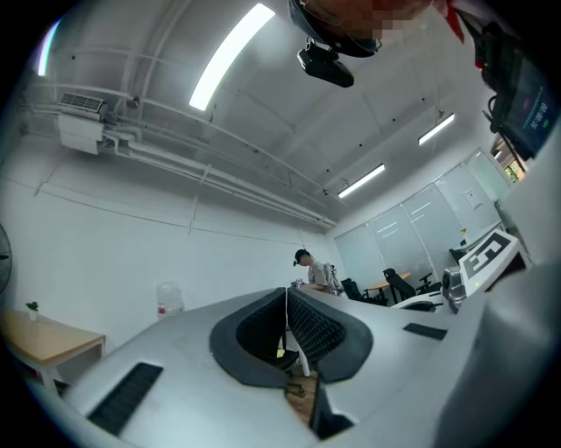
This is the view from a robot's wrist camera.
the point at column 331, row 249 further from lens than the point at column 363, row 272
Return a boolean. true
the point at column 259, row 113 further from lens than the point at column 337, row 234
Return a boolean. false
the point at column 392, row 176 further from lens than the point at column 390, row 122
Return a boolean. true
